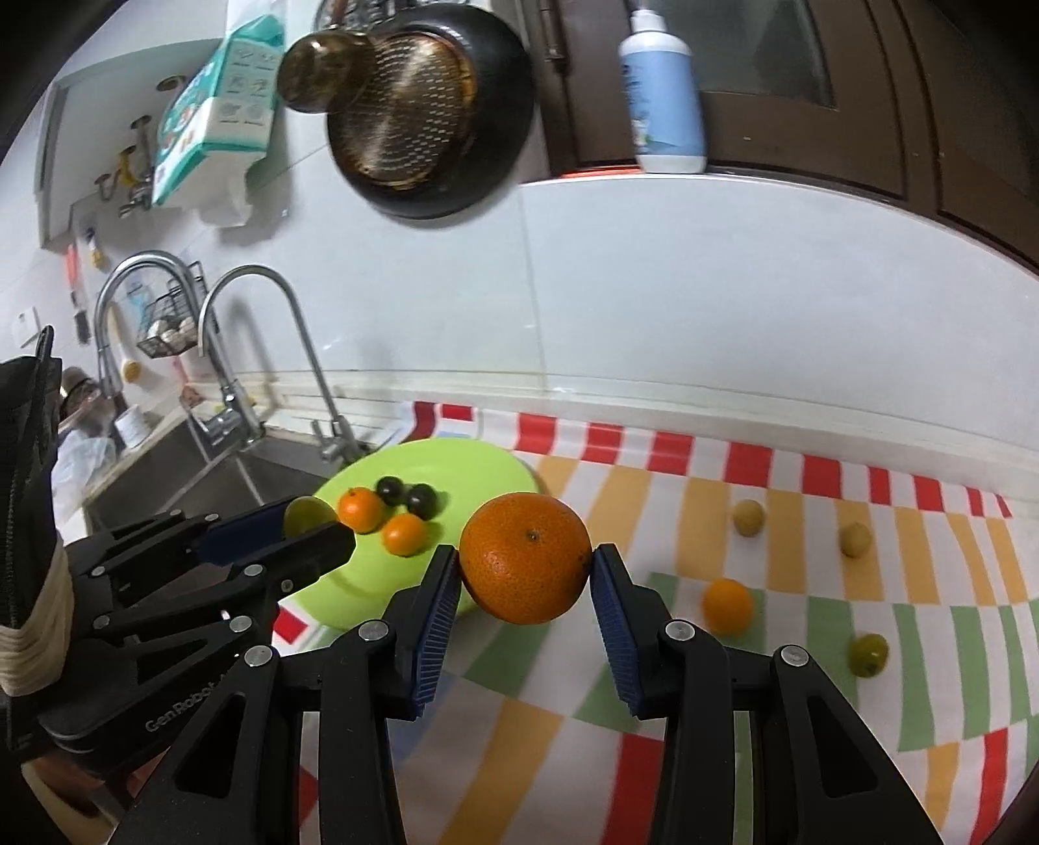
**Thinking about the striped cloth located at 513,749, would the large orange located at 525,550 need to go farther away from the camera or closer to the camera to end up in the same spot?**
farther

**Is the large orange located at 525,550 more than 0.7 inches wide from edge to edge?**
Yes

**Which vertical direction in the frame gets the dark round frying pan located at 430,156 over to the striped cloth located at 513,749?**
down

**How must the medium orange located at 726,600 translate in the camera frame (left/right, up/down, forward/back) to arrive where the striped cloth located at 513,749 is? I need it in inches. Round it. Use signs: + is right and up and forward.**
-5, -3, -1

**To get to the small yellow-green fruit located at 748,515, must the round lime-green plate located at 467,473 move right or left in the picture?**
right

